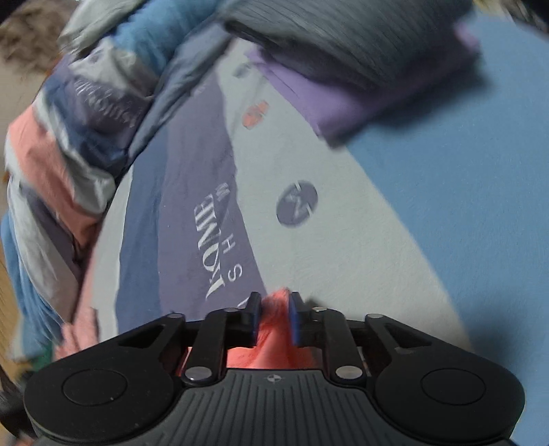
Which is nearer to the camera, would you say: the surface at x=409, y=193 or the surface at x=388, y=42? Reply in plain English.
The closer one is the surface at x=388, y=42.
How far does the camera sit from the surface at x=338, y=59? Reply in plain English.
Maybe 12.7 centimetres.
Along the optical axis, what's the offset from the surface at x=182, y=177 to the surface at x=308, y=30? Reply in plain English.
Approximately -21.8 centimetres.
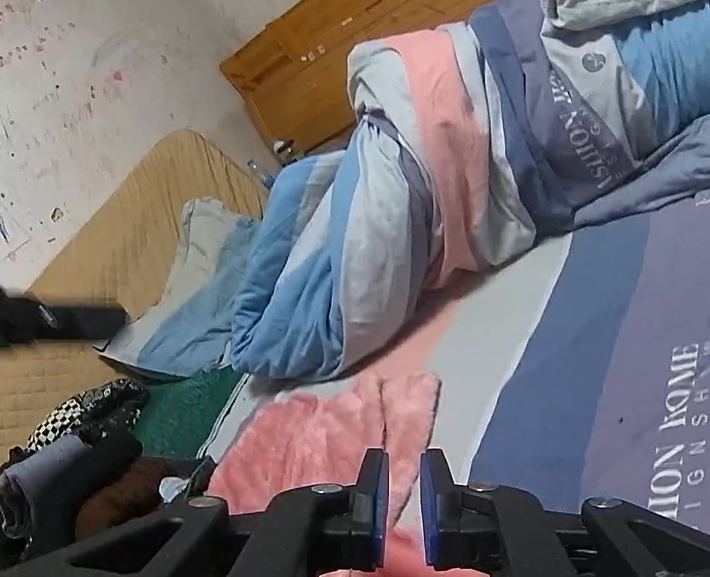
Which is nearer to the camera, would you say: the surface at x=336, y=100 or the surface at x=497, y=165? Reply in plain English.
The closer one is the surface at x=497, y=165.
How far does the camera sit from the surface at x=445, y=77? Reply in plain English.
Maybe 87.9 centimetres.
